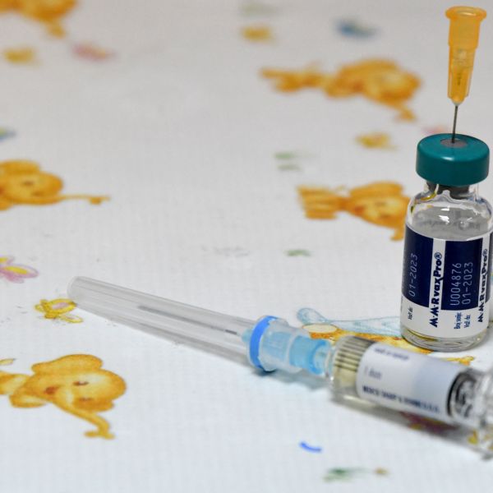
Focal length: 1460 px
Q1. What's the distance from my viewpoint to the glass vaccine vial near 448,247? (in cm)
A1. 26.8 cm

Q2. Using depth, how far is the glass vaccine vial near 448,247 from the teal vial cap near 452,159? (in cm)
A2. 1.7 cm

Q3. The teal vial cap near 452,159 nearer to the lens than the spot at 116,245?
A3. Yes

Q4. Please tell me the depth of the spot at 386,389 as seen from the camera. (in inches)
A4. 10.1 in

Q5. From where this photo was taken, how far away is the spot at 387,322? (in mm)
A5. 293 mm

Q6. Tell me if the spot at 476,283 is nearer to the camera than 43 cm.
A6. Yes

